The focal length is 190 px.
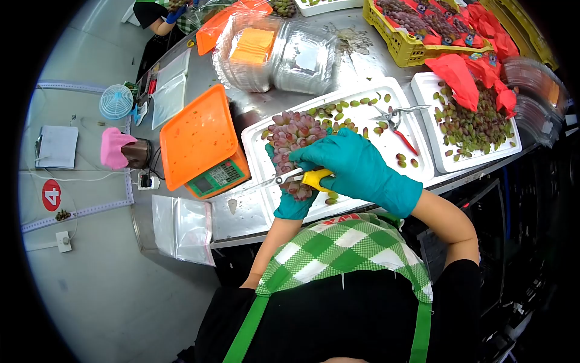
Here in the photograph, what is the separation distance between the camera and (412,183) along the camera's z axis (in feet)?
0.68

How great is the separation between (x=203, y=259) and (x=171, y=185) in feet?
0.99

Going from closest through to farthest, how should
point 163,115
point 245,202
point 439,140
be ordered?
point 439,140 < point 245,202 < point 163,115

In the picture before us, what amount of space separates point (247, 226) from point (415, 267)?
0.49m

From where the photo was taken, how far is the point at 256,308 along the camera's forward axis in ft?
0.54

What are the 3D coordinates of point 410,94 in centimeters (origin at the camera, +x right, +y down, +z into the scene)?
(33.2, -28.3, 45.0)

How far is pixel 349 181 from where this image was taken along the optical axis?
0.20m

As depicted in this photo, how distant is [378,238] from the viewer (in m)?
0.20

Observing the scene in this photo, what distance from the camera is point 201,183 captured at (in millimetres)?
520

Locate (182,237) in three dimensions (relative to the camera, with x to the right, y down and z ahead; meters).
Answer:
(-0.478, 0.202, 0.603)

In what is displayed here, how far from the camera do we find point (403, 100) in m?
0.41

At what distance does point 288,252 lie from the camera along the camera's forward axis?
0.718 ft

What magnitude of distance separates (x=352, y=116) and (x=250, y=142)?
29.2 centimetres

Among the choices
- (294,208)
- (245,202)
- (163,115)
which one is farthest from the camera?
(163,115)

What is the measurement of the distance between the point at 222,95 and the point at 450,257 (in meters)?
0.62

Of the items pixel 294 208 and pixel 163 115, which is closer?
pixel 294 208

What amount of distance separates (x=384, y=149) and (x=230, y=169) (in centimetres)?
42.7

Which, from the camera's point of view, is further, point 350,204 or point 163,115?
point 163,115

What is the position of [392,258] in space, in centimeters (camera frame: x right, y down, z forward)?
(8.7, 6.9, 15.4)

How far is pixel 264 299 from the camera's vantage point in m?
0.17

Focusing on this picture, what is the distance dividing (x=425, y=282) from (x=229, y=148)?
1.545 ft

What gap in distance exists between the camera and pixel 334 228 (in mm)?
233
